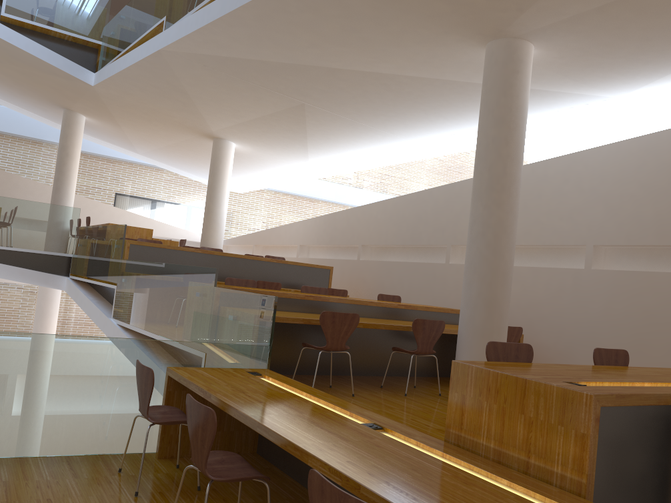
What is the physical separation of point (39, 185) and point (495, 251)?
11.7m

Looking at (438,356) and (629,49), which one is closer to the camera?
(629,49)

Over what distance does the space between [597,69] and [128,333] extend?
19.2 feet

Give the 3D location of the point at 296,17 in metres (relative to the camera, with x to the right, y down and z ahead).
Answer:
(-0.37, -2.20, 5.56)

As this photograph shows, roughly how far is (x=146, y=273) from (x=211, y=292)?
5.81ft

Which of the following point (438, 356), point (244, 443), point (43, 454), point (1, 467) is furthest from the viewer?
point (438, 356)

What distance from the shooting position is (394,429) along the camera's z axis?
9.55 feet

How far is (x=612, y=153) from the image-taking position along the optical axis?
248 inches

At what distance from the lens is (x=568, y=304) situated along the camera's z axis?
6.54 m

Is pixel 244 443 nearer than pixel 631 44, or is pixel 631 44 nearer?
pixel 244 443

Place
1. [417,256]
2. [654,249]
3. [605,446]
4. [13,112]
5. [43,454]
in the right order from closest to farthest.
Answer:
[605,446] → [43,454] → [654,249] → [417,256] → [13,112]

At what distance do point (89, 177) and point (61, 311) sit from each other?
10.7ft

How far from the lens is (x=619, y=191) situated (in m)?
6.19

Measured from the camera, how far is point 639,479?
94.0 inches

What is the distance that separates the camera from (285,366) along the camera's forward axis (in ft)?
18.7

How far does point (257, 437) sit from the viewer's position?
433 cm

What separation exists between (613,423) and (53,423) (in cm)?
325

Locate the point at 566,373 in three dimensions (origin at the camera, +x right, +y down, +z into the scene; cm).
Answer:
(109, 58, 280)

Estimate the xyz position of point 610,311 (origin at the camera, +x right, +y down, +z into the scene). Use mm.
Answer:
(2842, 624, 6108)

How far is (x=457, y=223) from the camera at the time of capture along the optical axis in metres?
8.18

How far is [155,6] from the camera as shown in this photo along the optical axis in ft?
25.5

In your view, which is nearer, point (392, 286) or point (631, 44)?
point (631, 44)

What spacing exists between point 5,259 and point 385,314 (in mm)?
6546
